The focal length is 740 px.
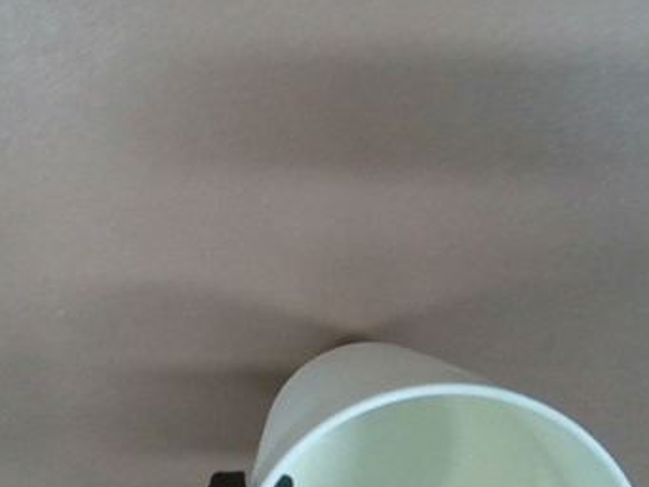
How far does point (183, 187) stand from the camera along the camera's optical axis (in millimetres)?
201

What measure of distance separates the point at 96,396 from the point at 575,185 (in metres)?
0.151

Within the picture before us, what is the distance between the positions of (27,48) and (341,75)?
8.2cm

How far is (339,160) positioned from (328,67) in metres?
0.025

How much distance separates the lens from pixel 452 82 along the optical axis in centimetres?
20.3

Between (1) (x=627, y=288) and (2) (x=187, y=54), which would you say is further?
(1) (x=627, y=288)

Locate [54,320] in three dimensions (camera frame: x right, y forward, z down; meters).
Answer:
(-0.077, 0.205, 0.022)

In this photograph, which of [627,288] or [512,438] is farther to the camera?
[627,288]

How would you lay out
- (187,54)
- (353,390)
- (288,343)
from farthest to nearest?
(288,343), (187,54), (353,390)

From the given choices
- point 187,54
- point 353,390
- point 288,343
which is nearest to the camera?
point 353,390

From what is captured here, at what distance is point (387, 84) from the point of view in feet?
0.660

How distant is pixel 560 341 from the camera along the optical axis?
0.224 m

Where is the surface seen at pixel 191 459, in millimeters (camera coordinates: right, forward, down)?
(-40, 219, 65)

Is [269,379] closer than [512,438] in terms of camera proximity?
No

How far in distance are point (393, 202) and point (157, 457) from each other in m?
0.103

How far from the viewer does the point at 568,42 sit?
204 mm

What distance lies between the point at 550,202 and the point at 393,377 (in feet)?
0.277

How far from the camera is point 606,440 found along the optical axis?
234 millimetres

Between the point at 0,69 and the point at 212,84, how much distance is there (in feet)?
0.179

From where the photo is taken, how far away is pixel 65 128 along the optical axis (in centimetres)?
19.4

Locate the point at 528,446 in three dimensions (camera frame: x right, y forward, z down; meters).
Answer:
(0.052, 0.188, 0.052)

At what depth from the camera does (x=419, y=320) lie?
218 millimetres

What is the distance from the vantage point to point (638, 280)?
0.730 feet
